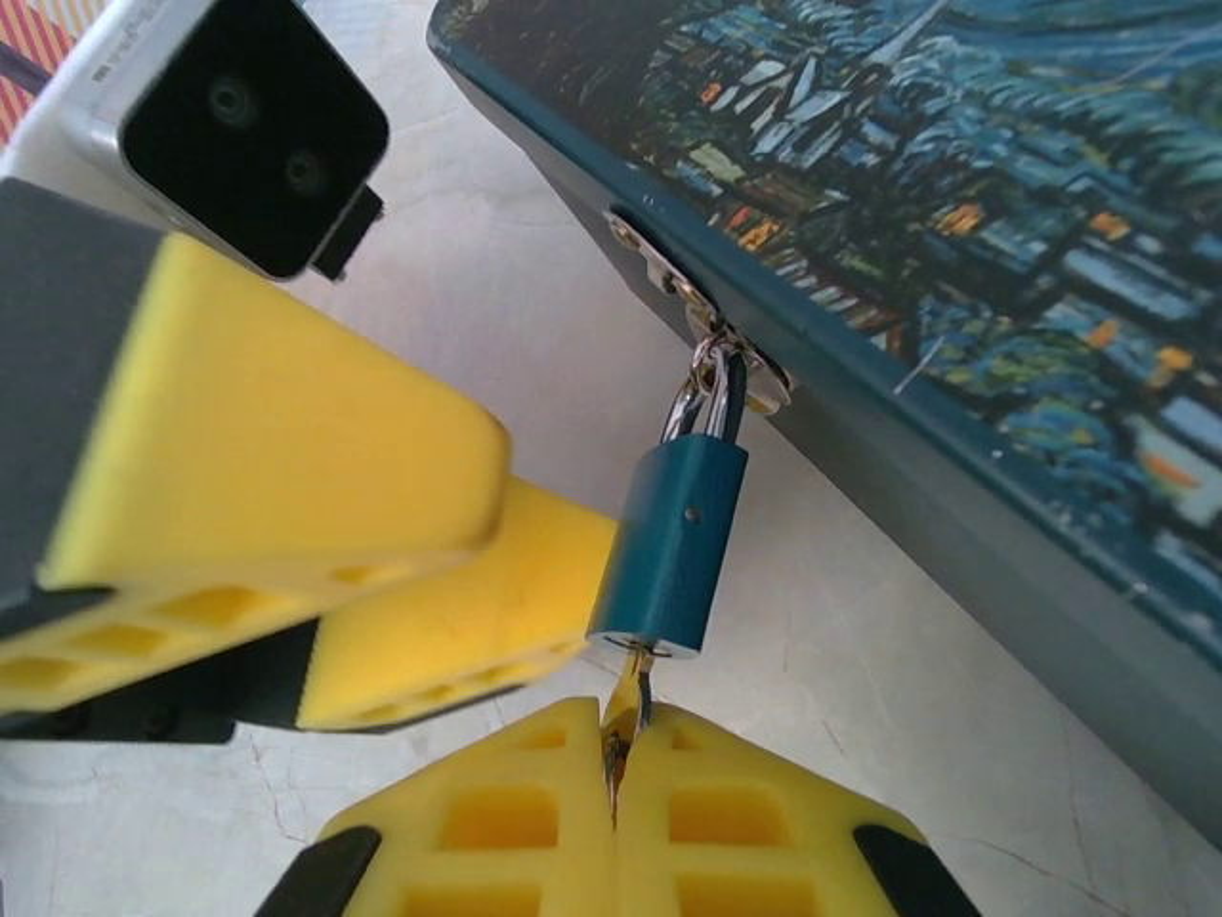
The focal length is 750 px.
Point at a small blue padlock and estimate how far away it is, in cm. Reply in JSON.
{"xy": [669, 553], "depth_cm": 8.4}
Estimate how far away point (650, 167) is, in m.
0.097
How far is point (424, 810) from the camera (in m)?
0.067
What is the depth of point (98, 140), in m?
0.120
